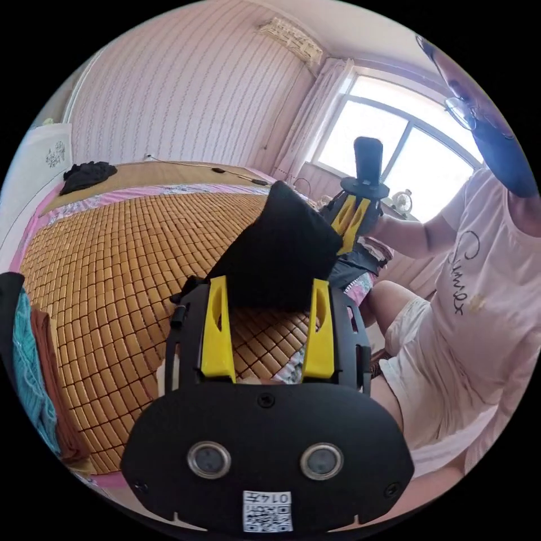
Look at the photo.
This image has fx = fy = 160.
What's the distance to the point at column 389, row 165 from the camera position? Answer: 127.8 cm
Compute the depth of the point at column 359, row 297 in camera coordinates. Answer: 57.2 cm
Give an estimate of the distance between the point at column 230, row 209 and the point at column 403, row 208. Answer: 182.0 cm
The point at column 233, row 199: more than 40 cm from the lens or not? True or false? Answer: true
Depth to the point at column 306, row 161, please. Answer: 188.0 cm
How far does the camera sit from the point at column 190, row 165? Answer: 114.1 cm
